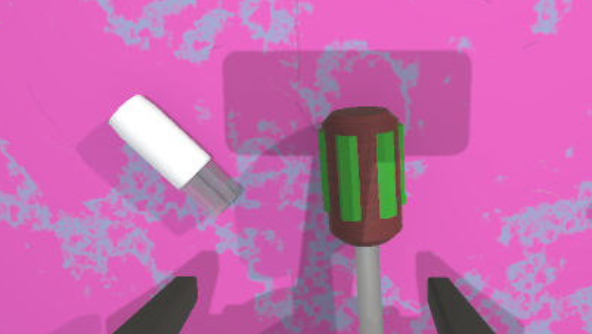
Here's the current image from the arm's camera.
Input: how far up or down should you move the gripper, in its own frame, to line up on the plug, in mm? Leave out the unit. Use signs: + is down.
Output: -36
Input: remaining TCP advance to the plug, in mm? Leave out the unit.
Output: 17
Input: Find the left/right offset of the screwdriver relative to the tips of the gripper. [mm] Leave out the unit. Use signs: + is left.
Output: -16
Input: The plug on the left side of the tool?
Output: yes
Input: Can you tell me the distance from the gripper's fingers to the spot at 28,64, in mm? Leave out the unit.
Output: 120
